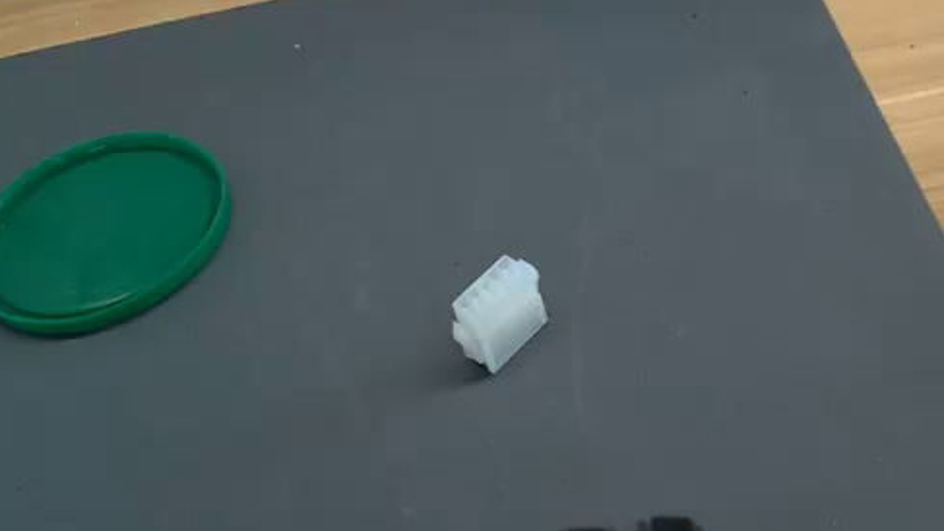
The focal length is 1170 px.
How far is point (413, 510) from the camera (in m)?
0.315
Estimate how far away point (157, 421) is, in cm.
34.6
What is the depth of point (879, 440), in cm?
30.9
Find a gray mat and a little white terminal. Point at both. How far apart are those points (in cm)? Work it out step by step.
Gray mat: at (534, 468), depth ~ 31.8 cm
Little white terminal: at (499, 311), depth ~ 32.9 cm
Offset across the image ~ 4.4 cm
Depth offset = 32.9 - 31.8 = 1.1 cm
Distance = sqrt(offset across the image**2 + depth offset**2) = sqrt(4.4**2 + 1.1**2) = 4.5 cm
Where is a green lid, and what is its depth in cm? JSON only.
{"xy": [97, 231], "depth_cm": 39.7}
